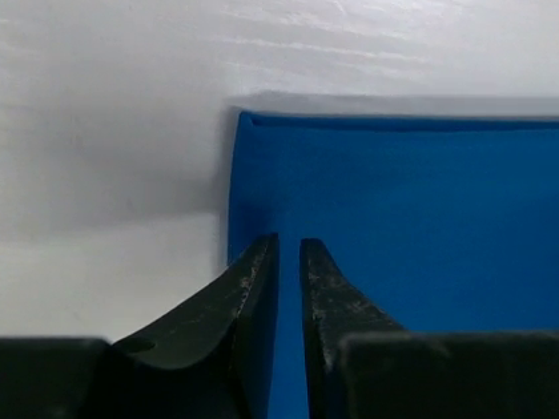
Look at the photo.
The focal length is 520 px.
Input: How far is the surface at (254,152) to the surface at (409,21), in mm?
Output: 56 millimetres.
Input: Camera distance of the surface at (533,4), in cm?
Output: 14.8 centimetres.
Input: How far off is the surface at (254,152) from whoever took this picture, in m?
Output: 0.145 metres.
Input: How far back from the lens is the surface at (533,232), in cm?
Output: 20.0 centimetres.
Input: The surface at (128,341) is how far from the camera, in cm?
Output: 7.7 centimetres.
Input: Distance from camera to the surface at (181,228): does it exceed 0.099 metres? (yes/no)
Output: Yes.
